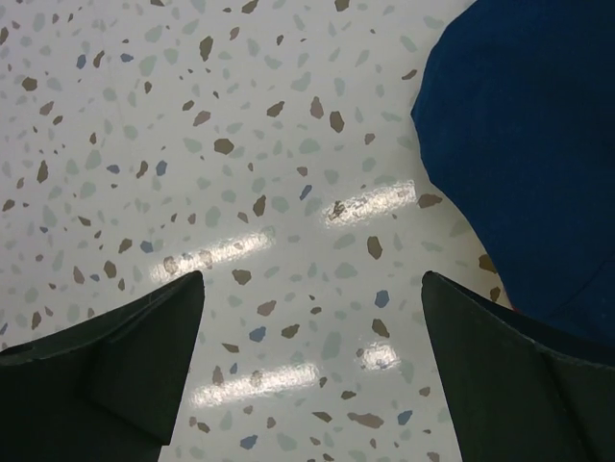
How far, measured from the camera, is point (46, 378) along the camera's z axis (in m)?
0.063

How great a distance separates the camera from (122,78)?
15.56 inches

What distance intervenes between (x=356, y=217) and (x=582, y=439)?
281mm

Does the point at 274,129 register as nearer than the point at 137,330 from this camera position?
No

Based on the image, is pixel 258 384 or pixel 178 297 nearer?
pixel 178 297

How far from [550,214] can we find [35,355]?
8.81 inches

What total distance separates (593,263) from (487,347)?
0.140 m

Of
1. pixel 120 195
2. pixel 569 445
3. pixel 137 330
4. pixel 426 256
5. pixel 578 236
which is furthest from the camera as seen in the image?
pixel 120 195

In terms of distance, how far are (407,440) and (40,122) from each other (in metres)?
0.500

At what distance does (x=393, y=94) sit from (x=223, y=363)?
0.295 meters

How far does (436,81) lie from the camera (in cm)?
26.4

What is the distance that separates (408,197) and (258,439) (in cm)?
26.3

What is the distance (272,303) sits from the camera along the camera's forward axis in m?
0.354

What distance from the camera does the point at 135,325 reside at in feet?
0.304

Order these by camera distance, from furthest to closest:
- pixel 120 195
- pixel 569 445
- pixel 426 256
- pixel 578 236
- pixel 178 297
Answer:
pixel 120 195
pixel 426 256
pixel 578 236
pixel 178 297
pixel 569 445

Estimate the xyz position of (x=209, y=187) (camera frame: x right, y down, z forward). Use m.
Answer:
(-0.103, -0.049, 0.371)

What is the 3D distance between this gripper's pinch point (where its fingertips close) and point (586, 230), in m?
0.150

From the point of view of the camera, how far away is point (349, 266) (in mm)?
340

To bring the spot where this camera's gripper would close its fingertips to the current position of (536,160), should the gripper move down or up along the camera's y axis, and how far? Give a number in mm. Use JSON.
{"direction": "up", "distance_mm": 60}

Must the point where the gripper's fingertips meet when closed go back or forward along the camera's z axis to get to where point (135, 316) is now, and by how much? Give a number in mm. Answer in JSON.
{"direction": "back", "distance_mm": 53}

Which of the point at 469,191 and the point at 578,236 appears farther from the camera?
the point at 469,191

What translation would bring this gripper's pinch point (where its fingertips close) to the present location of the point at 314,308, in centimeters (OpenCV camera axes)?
(0.1, 4.7, 19.6)

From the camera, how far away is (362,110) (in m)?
0.341

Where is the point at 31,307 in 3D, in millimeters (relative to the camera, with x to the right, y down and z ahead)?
(-314, 78, 413)

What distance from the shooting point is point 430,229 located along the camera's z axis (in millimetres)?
326

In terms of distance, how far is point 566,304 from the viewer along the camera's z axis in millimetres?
198

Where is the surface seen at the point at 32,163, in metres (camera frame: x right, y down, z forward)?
(-0.316, -0.082, 0.417)
